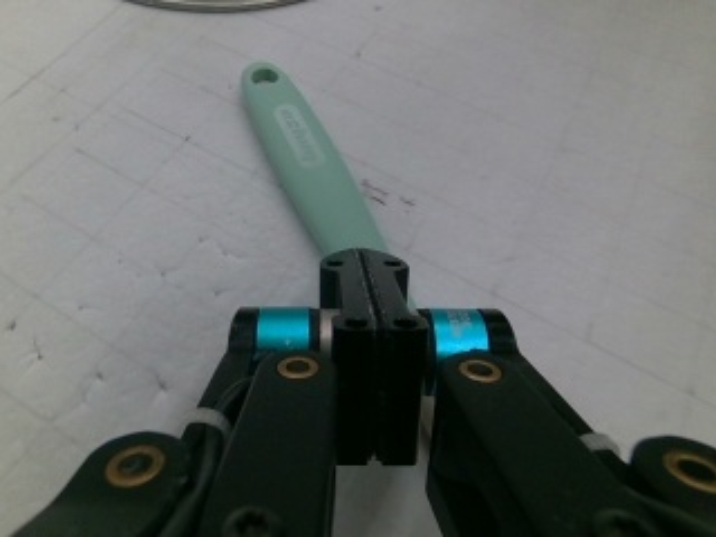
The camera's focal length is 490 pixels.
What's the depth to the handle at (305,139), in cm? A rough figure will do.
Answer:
13 cm
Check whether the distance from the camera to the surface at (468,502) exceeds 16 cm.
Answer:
Nope
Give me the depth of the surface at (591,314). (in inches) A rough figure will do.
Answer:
5 in
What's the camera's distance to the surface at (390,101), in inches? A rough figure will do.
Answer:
6 in
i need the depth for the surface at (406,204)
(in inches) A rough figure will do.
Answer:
5 in
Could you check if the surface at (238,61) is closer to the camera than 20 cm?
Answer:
Yep
